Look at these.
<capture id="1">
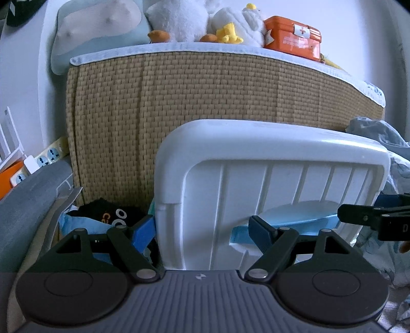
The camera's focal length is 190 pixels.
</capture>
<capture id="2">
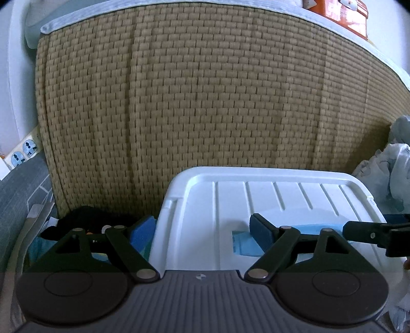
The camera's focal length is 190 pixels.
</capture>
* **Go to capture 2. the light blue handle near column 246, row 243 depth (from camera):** 143 millimeters.
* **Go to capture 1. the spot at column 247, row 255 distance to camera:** 145 millimeters.
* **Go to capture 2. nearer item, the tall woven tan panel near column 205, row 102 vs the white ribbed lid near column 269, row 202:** The white ribbed lid.
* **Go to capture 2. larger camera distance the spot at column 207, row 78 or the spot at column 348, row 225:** The spot at column 207, row 78.
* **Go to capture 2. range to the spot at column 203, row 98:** 280 millimeters.
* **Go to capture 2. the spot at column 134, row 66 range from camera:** 242 millimeters.
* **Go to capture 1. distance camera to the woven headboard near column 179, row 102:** 412 millimeters.
